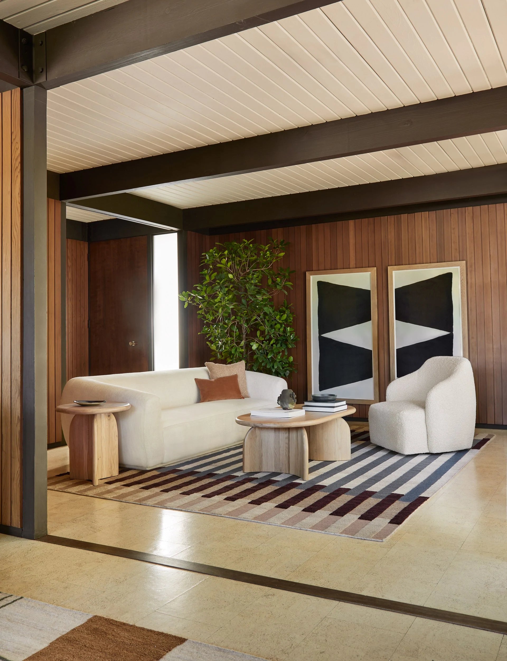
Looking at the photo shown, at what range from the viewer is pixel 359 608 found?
2215 mm

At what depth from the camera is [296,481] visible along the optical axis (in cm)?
419

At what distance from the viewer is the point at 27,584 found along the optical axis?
247 centimetres

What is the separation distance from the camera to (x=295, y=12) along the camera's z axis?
7.79ft

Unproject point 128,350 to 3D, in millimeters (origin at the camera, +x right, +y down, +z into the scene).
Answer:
(-1683, 276, 7805)

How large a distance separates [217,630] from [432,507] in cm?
188

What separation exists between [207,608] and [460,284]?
5.18 metres

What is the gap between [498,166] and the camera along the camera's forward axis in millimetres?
5566

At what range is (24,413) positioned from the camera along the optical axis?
10.2ft

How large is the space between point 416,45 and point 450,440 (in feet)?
10.8

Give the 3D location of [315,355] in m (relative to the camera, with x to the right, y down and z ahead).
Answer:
(0.79, 0.31, 7.33)

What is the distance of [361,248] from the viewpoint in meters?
7.08

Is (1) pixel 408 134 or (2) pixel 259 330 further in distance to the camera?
(2) pixel 259 330

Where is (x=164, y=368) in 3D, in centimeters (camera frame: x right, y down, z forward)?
(-116, 49, 752)

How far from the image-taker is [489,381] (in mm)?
6367

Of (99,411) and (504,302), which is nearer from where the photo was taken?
(99,411)

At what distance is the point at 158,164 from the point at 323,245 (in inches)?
113

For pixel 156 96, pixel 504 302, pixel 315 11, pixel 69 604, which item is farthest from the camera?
pixel 504 302

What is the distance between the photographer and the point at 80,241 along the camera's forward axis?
8.19m

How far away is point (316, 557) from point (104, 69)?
2.60 metres

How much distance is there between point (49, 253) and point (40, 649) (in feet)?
14.2

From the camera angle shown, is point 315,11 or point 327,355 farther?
point 327,355

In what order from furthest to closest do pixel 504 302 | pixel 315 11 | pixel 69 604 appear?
pixel 504 302 > pixel 315 11 > pixel 69 604
